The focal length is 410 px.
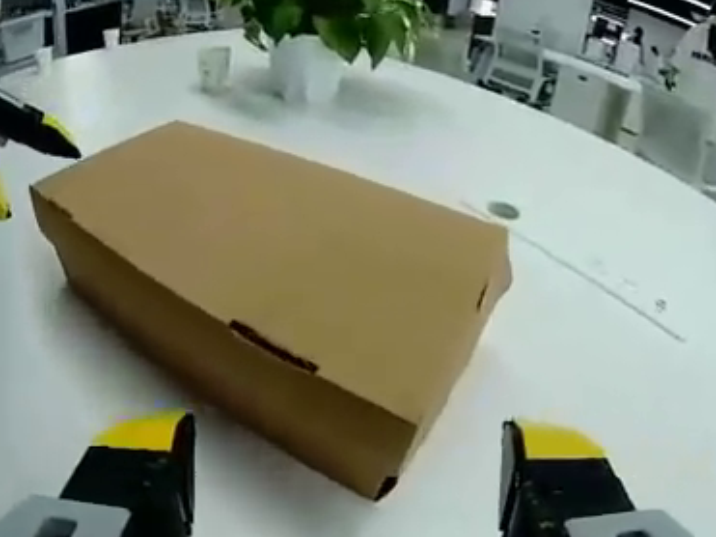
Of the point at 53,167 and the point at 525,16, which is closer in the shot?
the point at 53,167

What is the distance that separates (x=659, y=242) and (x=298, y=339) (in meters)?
0.527

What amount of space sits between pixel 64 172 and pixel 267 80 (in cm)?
67.4

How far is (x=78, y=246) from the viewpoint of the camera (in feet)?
0.694

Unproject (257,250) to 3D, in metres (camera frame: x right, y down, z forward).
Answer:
(-0.049, -0.008, 0.193)

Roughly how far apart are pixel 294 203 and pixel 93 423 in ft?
0.599

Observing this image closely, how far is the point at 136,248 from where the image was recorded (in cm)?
18.2

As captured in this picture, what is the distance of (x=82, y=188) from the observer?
22.1cm

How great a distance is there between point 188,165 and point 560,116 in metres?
3.101

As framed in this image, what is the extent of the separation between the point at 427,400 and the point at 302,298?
0.068 m

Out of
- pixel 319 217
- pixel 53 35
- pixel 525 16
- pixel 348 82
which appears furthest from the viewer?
pixel 525 16

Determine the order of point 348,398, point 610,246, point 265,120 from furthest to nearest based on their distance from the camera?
1. point 265,120
2. point 610,246
3. point 348,398

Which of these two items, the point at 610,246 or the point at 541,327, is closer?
the point at 541,327

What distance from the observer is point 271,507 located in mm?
180

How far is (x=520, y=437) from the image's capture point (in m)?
0.094

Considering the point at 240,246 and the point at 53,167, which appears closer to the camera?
the point at 240,246

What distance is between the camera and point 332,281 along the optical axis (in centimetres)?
18.2

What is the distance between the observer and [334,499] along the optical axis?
0.189 metres

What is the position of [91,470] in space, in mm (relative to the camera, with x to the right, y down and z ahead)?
(-60, 48, 70)

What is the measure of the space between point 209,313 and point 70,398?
143 millimetres

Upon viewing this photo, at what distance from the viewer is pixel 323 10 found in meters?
0.560

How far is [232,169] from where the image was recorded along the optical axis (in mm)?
258

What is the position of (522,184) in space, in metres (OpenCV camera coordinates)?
(0.226, -0.111, 0.519)
